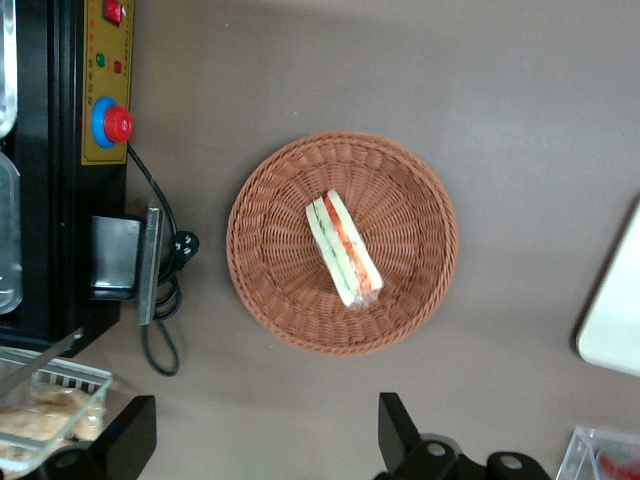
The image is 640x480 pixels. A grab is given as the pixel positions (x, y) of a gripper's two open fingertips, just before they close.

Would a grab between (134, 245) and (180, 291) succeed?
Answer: Yes

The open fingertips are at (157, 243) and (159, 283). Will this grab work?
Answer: No

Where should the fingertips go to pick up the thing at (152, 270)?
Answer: [[137, 263], [178, 264]]

